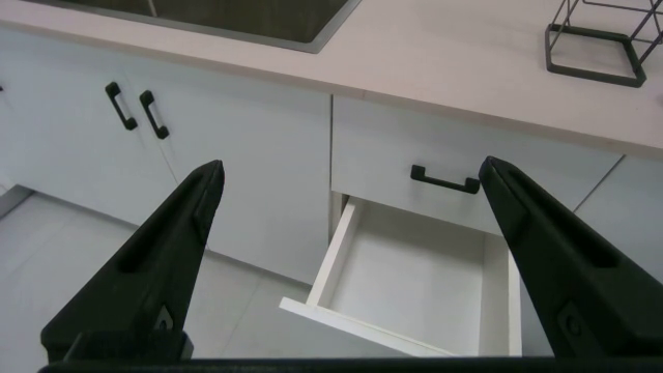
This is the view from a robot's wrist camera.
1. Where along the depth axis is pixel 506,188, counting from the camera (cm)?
11.5 centimeters
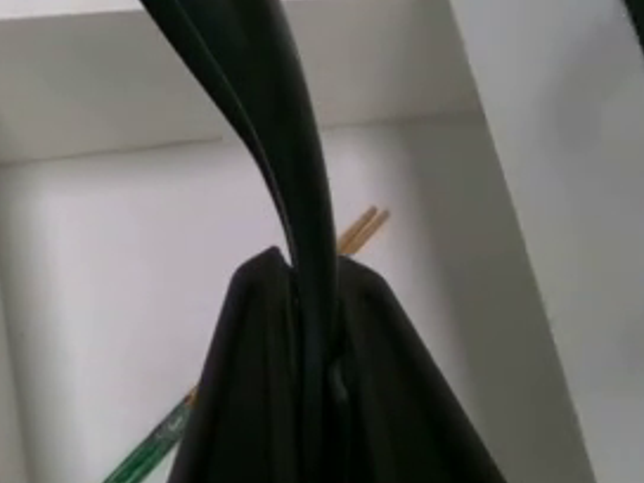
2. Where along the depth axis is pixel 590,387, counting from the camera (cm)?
27.4 centimeters
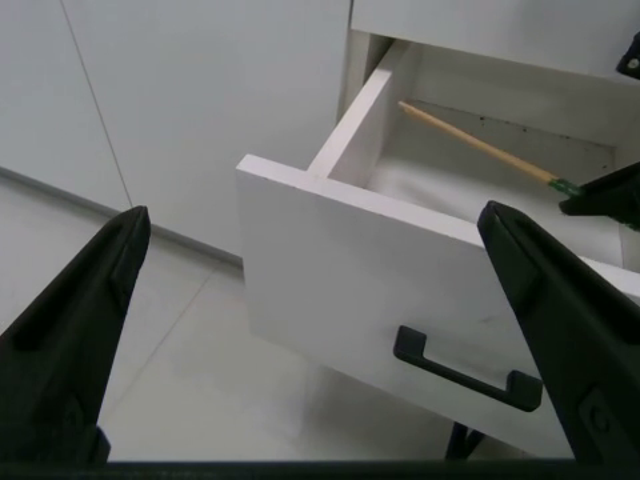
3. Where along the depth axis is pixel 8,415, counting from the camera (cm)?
6.2 centimeters
